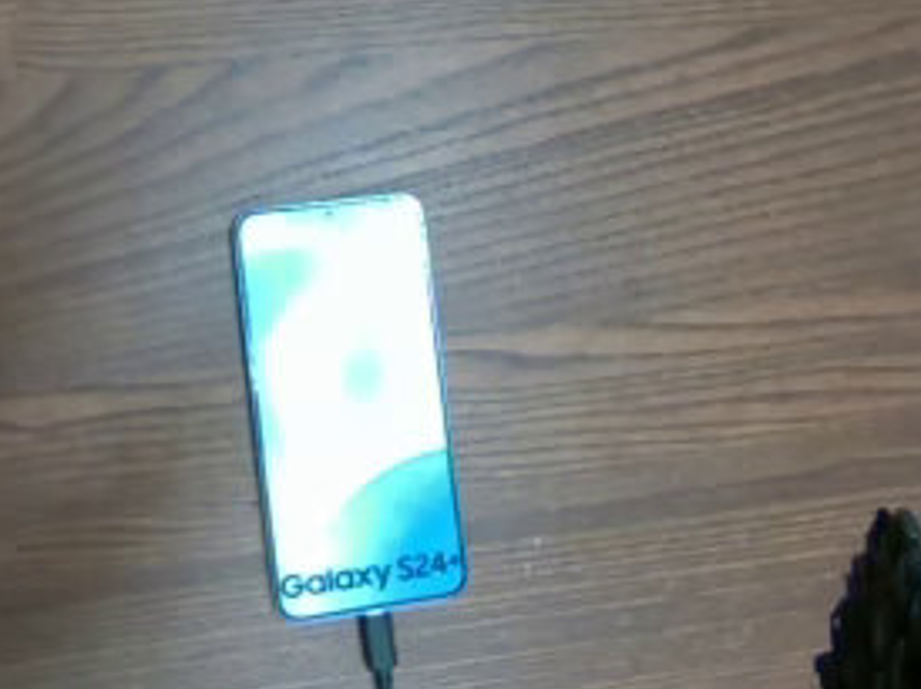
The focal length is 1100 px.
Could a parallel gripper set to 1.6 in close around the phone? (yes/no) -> No
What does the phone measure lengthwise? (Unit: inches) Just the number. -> 6.2
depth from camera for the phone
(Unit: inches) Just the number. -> 16.8
